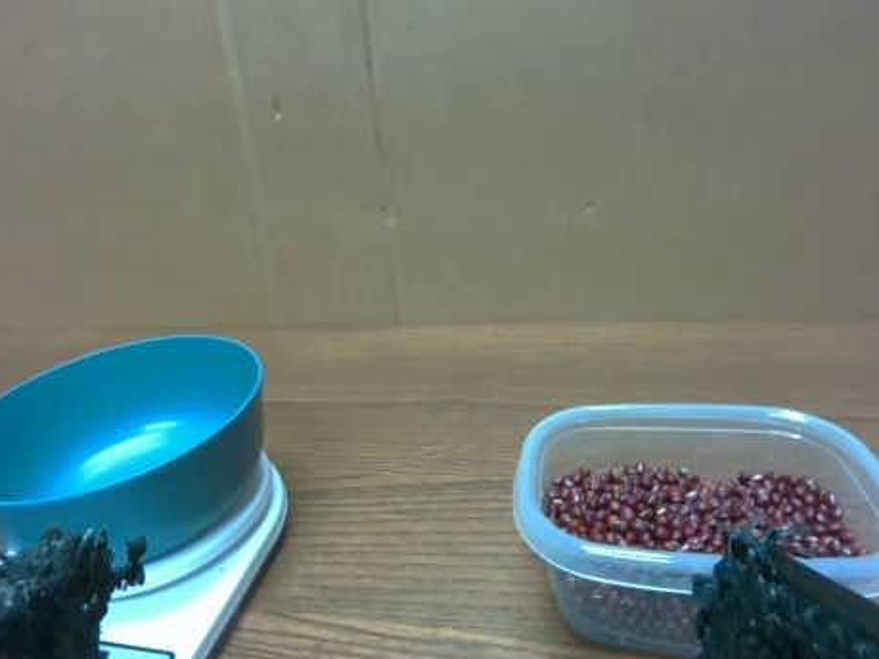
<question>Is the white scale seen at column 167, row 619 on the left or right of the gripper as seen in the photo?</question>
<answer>left</answer>
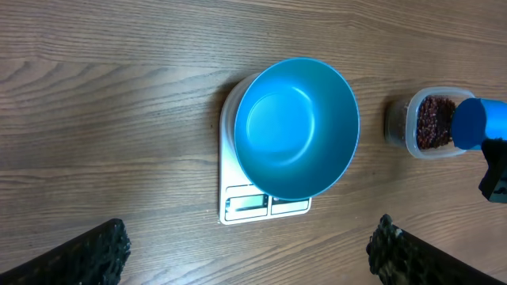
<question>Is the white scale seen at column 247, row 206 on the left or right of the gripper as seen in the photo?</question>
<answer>left</answer>
